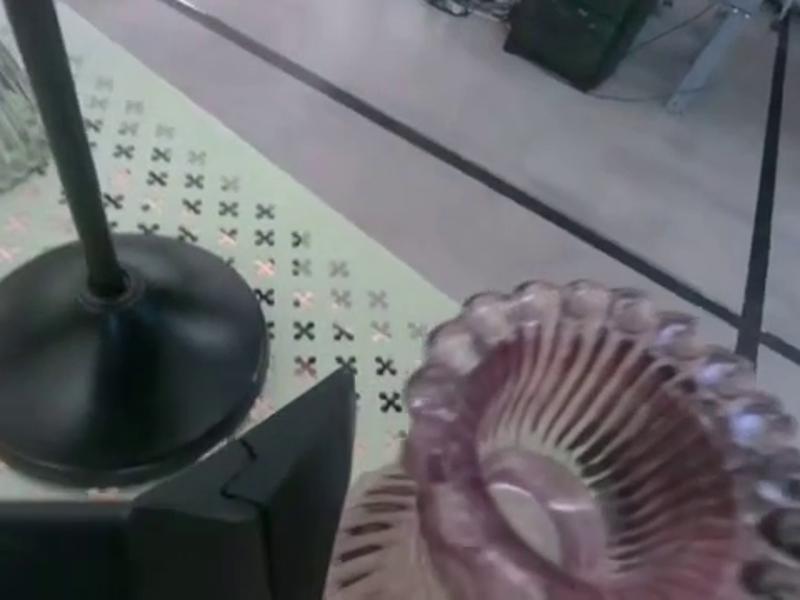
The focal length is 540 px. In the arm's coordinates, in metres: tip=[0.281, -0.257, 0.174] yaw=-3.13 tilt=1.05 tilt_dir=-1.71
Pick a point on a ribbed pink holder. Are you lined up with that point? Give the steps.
Ribbed pink holder: at (592, 450)
Going straight down, the gripper lands at: (416, 463)
Error right in the picture ~ 0.013 m
Error up in the picture ~ -0.019 m, after correcting for the viewing angle (in raw pixels, the point is above the landing spot)
Picture right, in the arm's axes = (cos(yaw), sin(yaw)) = (cos(-3.13), sin(-3.13)) = (-1.000, -0.012)
Picture up, in the arm's axes = (-sin(yaw), cos(yaw)) = (0.012, -1.000)
Move = error right * picture right + error up * picture up = 0.013 * (-1.000, -0.012) + (-0.019) * (0.012, -1.000) = (-0.013, 0.019) m
Goal = tip + move = (0.281, -0.257) + (-0.013, 0.019) = (0.268, -0.238) m
Length of the move = sqrt((-0.013)**2 + 0.019**2) = 0.023 m
Lined up (within 0.02 m)? 0.023 >= 0.02, so no
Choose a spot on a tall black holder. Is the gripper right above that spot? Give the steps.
Tall black holder: at (109, 360)
Going straight down, the gripper lands at: (416, 463)
Error right in the picture ~ -0.073 m
Error up in the picture ~ 0.010 m
Picture right, in the arm's axes = (cos(yaw), sin(yaw)) = (cos(-3.13), sin(-3.13)) = (-1.000, -0.012)
Picture up, in the arm's axes = (-sin(yaw), cos(yaw)) = (0.012, -1.000)
Move = error right * picture right + error up * picture up = -0.073 * (-1.000, -0.012) + 0.010 * (0.012, -1.000) = (0.073, -0.009) m
Goal = tip + move = (0.281, -0.257) + (0.073, -0.009) = (0.354, -0.266) m
Length of the move = sqrt(0.073**2 + (-0.009)**2) = 0.074 m
Lined up (within 0.02 m)? 0.074 >= 0.02, so no
